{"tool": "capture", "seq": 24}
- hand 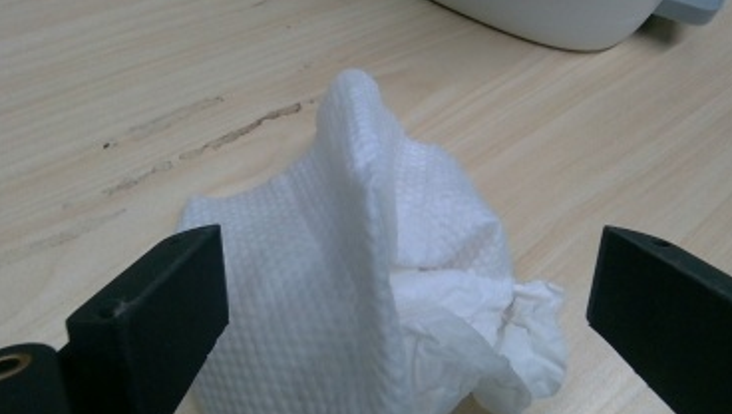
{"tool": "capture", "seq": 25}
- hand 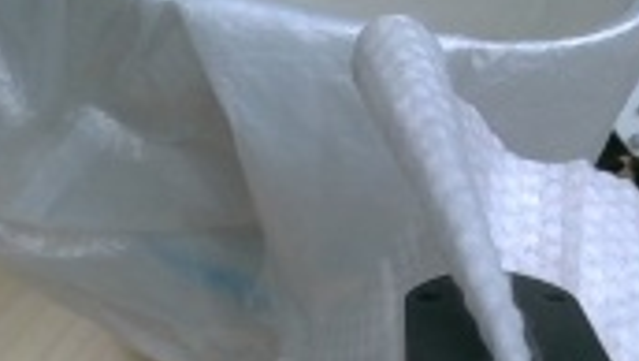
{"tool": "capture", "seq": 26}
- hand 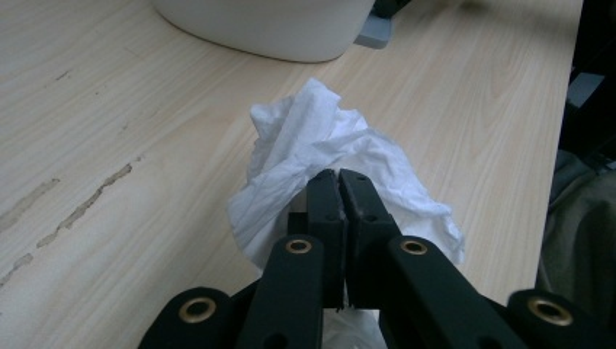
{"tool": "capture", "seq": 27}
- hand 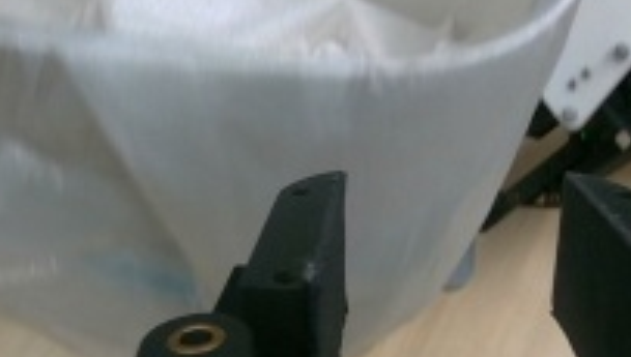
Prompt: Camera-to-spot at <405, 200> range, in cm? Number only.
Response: 17.1

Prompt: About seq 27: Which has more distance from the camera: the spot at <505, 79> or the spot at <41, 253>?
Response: spot at <41, 253>

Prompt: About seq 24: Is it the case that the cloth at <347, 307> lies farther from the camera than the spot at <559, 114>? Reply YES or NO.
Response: NO

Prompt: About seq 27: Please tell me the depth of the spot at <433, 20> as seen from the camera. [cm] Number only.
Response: 31.6

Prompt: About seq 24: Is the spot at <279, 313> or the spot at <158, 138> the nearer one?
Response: spot at <279, 313>

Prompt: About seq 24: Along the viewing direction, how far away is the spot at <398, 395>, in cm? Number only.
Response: 10.3

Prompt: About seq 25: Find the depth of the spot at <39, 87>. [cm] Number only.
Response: 20.5

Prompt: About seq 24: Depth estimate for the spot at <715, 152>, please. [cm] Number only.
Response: 22.2

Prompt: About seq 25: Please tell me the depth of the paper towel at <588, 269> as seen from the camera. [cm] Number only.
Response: 13.5

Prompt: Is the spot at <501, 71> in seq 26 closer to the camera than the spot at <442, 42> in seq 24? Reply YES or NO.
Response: NO

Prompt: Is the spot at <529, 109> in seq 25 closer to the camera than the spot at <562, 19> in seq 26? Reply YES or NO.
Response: YES

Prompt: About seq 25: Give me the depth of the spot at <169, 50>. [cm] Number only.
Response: 19.3

